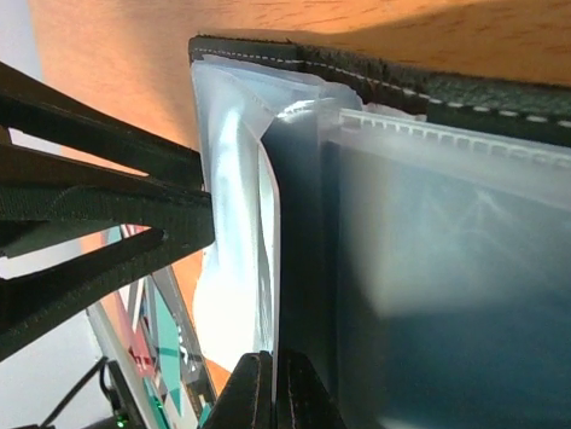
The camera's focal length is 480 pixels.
The depth of the spot at pixel (491,54) is 61 millimeters.
Looking at the spot at pixel (181,320) and the spot at pixel (161,59), the camera sits closer to the spot at pixel (161,59).
The picture puts the spot at pixel (181,132) at a depth of 170 millimeters.
How much farther the spot at pixel (65,57) is than the spot at pixel (374,190) from the camera: 277 millimeters.
The depth of the spot at pixel (338,175) is 92 millimeters.
